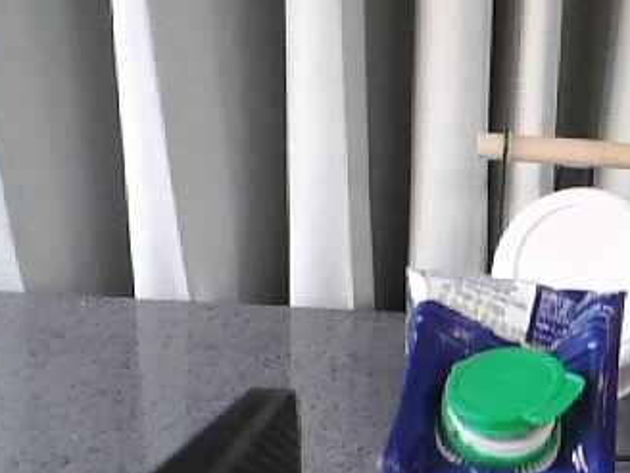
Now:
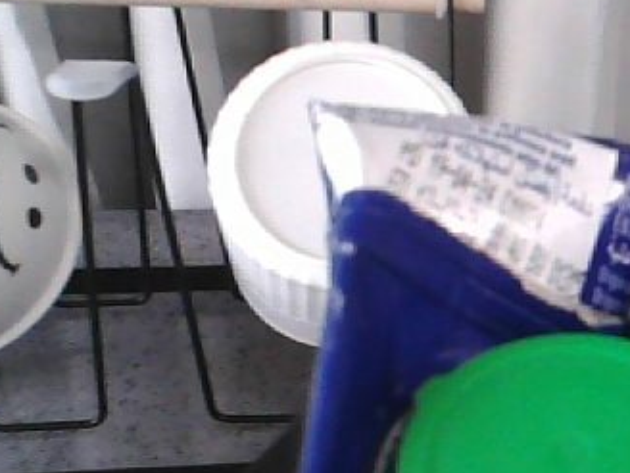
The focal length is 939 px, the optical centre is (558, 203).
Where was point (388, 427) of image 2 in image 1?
on the gripper
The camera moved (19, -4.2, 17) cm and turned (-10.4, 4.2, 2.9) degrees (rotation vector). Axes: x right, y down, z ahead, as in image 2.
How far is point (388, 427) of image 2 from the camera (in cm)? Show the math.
Same point in image 1: it moves with the camera, so can't triangulate
Depth by eye ≈ 8.5 cm
